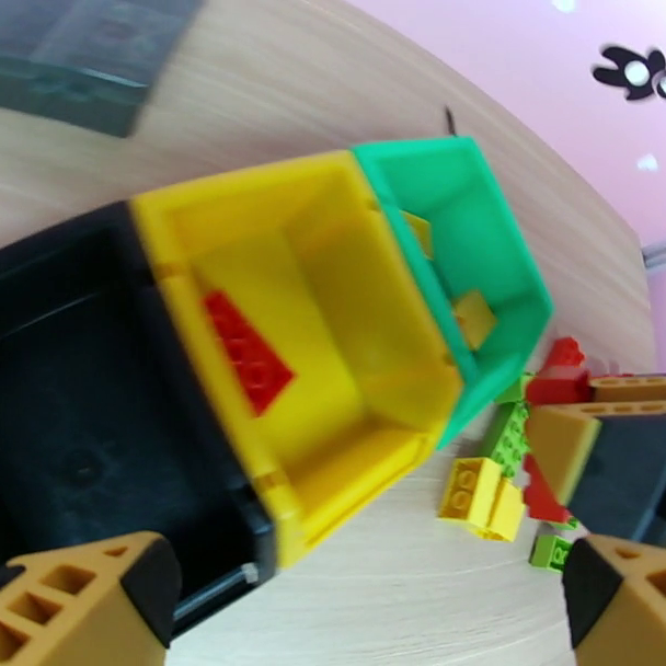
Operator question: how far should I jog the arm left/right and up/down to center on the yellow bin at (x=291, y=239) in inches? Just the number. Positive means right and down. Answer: -1.9, -0.4
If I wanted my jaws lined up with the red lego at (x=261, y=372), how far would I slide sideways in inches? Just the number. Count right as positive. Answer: -2.2
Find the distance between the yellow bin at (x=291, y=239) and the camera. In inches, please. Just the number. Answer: 11.1
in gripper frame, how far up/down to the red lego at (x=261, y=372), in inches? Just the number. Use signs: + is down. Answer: 1.5
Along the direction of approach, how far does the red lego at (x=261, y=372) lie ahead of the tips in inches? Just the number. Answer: 5.6
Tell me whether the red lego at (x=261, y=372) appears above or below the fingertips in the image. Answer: above
